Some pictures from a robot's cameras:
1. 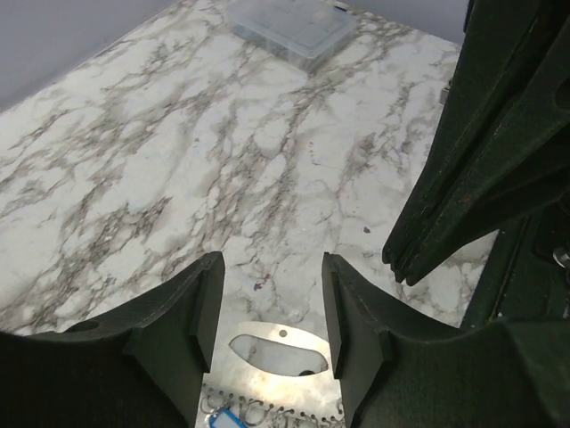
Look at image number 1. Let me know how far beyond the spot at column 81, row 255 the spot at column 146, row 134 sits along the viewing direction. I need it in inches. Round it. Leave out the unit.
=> 4
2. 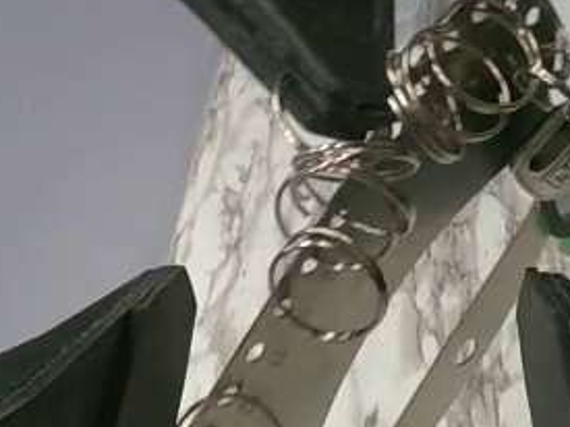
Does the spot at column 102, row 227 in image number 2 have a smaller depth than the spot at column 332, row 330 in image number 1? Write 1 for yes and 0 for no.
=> 0
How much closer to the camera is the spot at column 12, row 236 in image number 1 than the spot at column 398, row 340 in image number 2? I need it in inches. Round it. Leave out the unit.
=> 5
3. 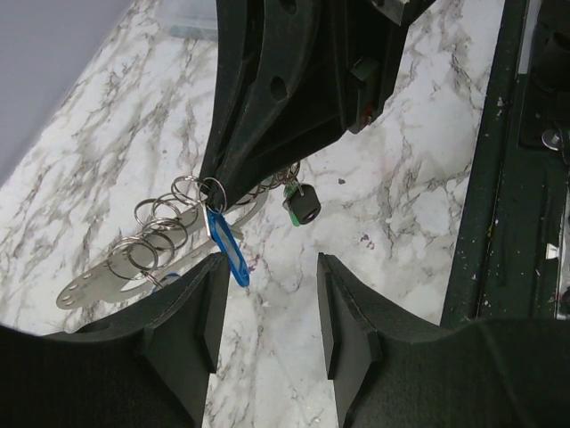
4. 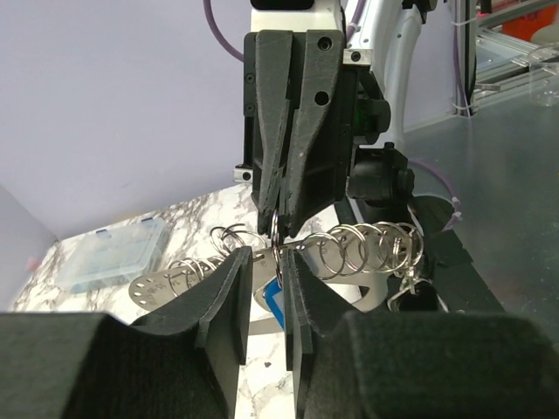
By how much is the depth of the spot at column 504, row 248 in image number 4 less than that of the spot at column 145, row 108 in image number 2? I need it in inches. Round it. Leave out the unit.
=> 18
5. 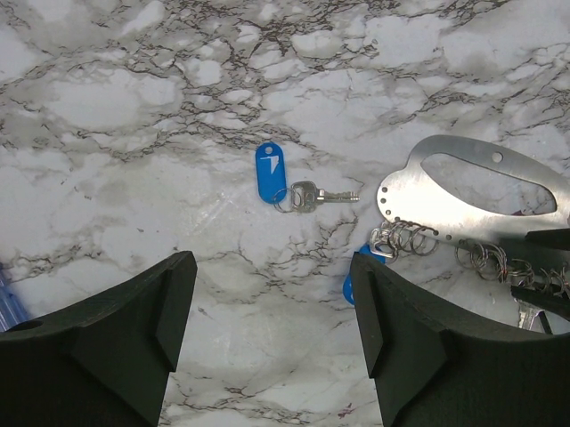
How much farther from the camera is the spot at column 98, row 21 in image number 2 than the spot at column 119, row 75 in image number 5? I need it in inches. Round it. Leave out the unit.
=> 24
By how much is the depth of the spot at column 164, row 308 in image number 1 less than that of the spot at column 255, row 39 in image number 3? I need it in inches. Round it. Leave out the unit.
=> 2
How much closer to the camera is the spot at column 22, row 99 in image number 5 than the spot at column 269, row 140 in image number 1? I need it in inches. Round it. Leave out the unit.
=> 9
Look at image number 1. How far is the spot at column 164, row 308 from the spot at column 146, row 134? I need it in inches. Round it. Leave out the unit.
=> 19
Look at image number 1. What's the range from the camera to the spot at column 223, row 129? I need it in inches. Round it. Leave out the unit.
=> 21
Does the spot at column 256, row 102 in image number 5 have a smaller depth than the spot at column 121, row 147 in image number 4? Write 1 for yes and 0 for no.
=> 1
